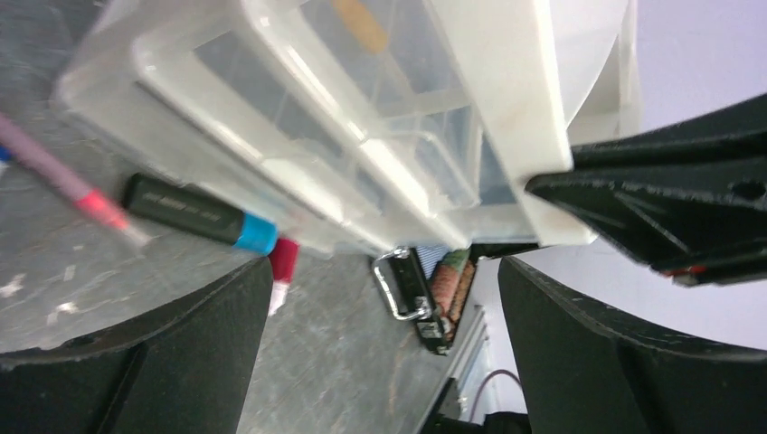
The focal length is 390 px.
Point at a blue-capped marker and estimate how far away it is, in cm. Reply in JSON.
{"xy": [158, 201], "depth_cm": 22.7}
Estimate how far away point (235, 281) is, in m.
0.116
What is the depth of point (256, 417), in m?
0.292
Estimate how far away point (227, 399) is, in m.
0.108
